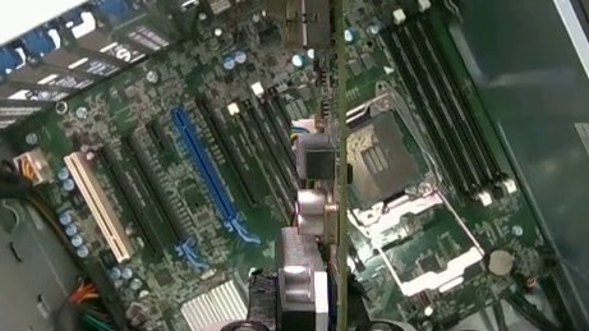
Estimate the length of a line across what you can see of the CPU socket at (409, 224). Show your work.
True span ≈ 13.9 cm
Edge pixels: (353, 110), (443, 291)
Span in pixels = √((443 − 353)² + (291 − 110)²) = 202 px
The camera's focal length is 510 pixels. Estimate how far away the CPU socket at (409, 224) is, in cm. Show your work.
Distance = focal length × true span / span in pixels = 510 × 13.9 / 202 = 35.1 cm
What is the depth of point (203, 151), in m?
0.37
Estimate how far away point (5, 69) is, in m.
0.26
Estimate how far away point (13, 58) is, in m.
0.25
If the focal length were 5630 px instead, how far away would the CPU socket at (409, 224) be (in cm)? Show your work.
Distance = focal length × true span / span in pixels = 5630 × 13.9 / 202 = 387.4 cm
